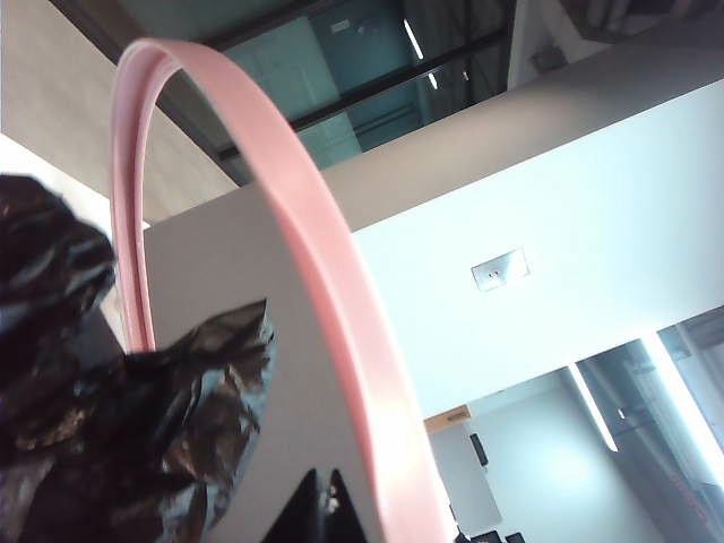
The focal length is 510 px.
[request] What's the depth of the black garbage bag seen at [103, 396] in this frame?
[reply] About 0.6 feet.
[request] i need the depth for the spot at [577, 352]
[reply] About 7.5 feet.
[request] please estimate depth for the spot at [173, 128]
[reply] About 12.0 feet.
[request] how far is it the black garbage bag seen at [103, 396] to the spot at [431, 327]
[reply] About 6.6 feet.
